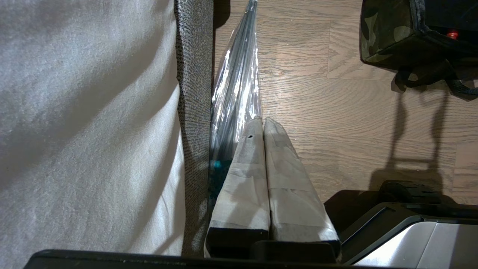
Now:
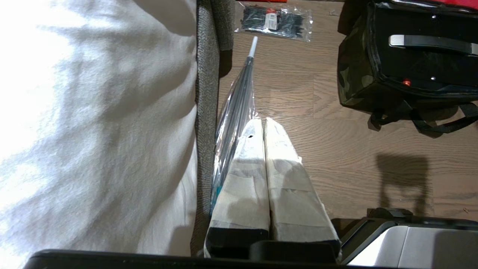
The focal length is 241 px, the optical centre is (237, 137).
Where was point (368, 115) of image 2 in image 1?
[392, 74]
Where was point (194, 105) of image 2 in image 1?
[176, 85]
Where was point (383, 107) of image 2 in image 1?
[412, 65]
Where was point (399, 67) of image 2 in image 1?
[448, 13]
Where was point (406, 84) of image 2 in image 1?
[452, 38]
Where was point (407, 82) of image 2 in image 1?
[453, 34]
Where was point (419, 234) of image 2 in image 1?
[448, 231]
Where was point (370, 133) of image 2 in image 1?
[393, 96]
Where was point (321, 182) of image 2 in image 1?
[331, 152]
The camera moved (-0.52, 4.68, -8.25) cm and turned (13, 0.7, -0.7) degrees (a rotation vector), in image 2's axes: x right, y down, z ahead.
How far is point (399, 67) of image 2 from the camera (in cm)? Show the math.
Match in image 1: (448, 13)
Lens distortion: small
With the camera's turn undone = (448, 13) rotated by (-13, -0.7, 0.7) degrees = (427, 79)
Shift in x = 427 − 399 = 28 px
Pixels from centre = 427 − 237 = 190 px
Depth = (focal length × move right − pixels from centre × move ahead) ÷ shift = (241 × (-0.52) − 190 × (-8.25)) ÷ 28 = (-125.32 − (-1567.5)) ÷ 28 = 1442.18 ÷ 28 = 51.5 cm
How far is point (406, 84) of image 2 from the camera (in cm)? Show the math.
Match in image 1: (452, 38)
Lens distortion: small
With the camera's turn undone = (452, 38) rotated by (-13, -0.7, 0.7) degrees = (435, 100)
Shift in x = 435 − 406 = 29 px
Pixels from centre = 435 − 237 = 198 px
Depth = (focal length × move right − pixels from centre × move ahead) ÷ shift = (241 × (-0.52) − 198 × (-8.25)) ÷ 29 = (-125.32 − (-1633.5)) ÷ 29 = 1508.18 ÷ 29 = 52.0 cm
